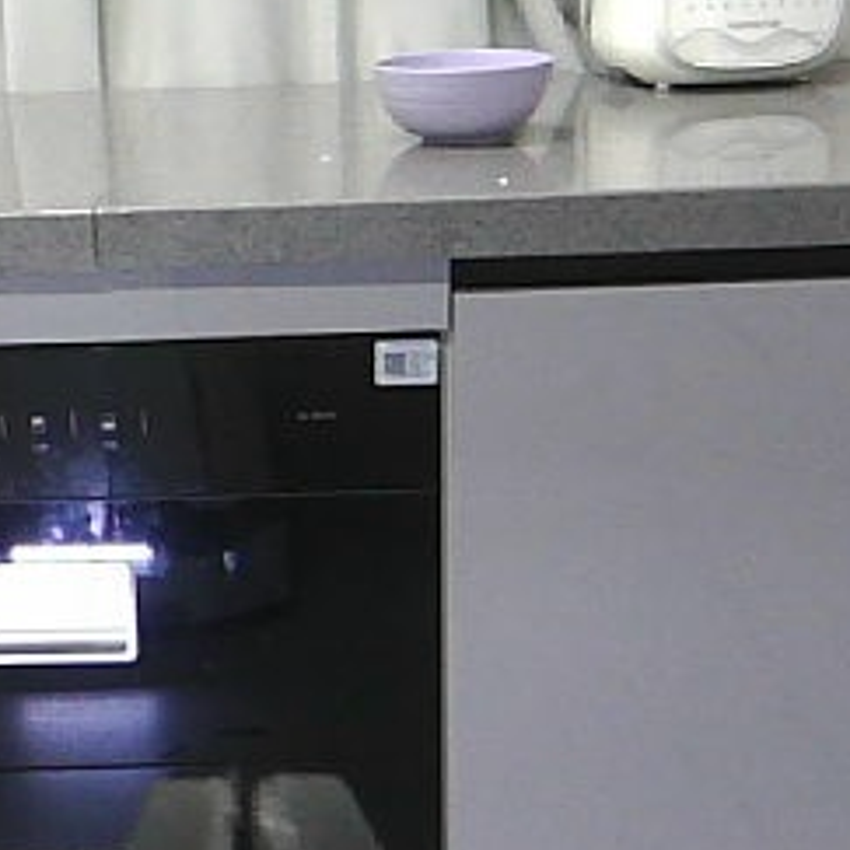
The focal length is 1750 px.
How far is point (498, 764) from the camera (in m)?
1.251
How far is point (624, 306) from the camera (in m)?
1.129
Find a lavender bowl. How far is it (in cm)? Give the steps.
Position in the image: (442, 92)
Edges: (383, 96), (540, 96)
Span in the image = 540 - 383 = 157 px
Actual span ~ 11.3 cm
Distance from the camera = focal length * actual span / span in the image = 1750 * 11.3 / 157 = 126.0 cm
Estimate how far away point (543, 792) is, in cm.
125.8
